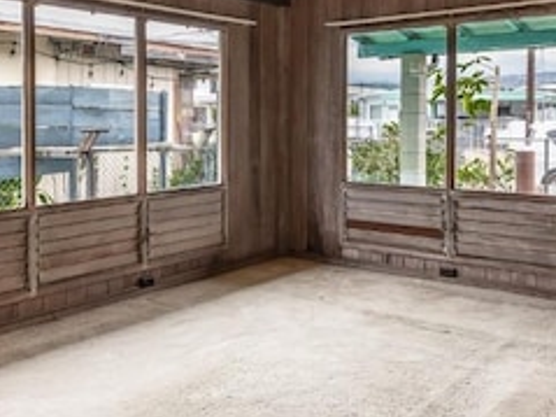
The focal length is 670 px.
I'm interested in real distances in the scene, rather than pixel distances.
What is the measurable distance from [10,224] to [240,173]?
2.32m

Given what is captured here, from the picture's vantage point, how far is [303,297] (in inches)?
199

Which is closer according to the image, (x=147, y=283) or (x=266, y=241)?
(x=147, y=283)

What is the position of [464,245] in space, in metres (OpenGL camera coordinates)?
(1.48, -0.28, -5.52)

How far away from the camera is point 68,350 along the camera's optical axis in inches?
151

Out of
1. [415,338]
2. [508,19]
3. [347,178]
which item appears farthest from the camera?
[347,178]

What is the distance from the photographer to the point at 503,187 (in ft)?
17.7

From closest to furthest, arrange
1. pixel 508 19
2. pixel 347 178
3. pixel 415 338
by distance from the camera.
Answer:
pixel 415 338 → pixel 508 19 → pixel 347 178

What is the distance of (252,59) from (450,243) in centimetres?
234

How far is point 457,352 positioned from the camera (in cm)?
392

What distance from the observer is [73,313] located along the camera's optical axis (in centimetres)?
456

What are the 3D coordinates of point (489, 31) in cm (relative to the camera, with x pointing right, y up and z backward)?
(169, 143, -537)

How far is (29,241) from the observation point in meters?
4.29

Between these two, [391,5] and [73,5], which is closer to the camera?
[73,5]

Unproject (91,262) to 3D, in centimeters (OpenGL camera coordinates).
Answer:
(-133, -37, -474)

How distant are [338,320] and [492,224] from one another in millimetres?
1663

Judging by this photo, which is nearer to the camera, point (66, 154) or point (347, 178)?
point (66, 154)

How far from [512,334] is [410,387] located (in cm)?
118

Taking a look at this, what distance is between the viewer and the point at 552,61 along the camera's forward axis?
16.8ft

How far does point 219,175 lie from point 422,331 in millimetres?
2344

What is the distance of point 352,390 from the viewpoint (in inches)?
132

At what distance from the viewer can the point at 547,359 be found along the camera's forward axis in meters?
3.84

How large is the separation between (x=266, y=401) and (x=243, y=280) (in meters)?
2.35
